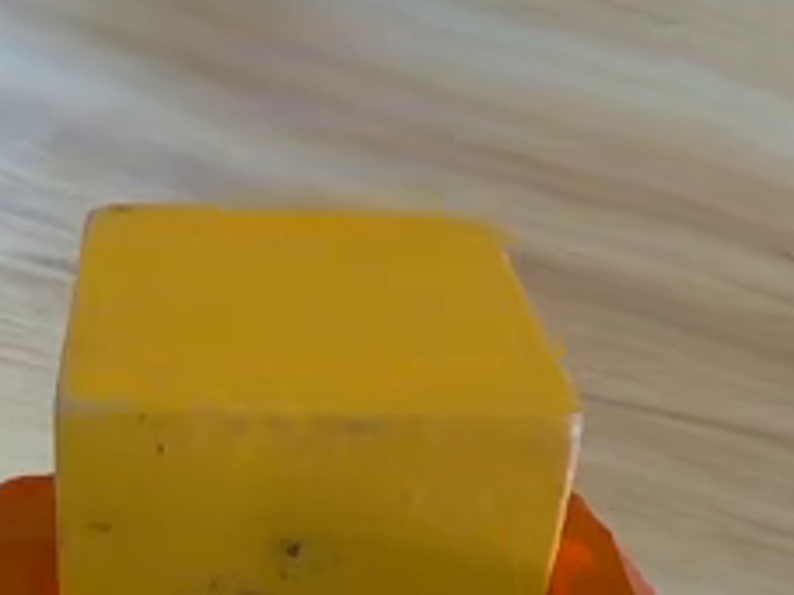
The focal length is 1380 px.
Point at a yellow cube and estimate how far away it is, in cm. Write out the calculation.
Pixel: (316, 411)
Opposite edges: (61, 498), (564, 498)
Size in pixels = 564 − 61 = 503 px
Actual size ≈ 4.1 cm
Depth = focal length × actual size / size in pixels = 1380 × 4.1 / 503 = 11.2 cm
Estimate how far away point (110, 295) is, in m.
0.118
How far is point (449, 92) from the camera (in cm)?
23.9
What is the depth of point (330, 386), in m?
0.108
